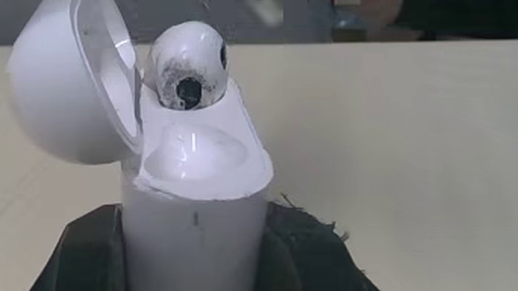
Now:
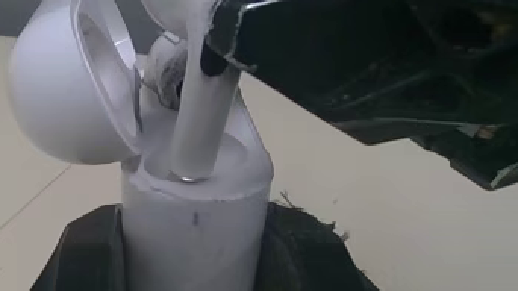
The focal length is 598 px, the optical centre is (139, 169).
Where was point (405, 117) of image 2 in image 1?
moved
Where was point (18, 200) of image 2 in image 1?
[0, 207]
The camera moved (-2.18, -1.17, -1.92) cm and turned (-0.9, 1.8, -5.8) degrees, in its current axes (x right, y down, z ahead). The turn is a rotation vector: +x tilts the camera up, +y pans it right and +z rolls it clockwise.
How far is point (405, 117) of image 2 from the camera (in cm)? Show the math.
Same point in image 1: it moved, so can't triangulate
Depth by eye ~ 7.2 cm
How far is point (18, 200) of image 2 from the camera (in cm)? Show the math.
Same point in image 1: (0, 207)
Lens distortion: small
With the camera's turn undone = (0, 207) rotated by (0.9, -1.8, 5.8) degrees = (-23, 183)
Shift in x = -23 - 18 = -41 px
Pixels from centre = -23 - 139 = -162 px
Depth = (focal length * move right - pixels from centre * move ahead) / shift = (598 * (-2.18) - (-162) * (-1.92)) / (-41) = (-1303.64 - 311.04) / (-41) = -1614.68 / (-41) = 39.4 cm
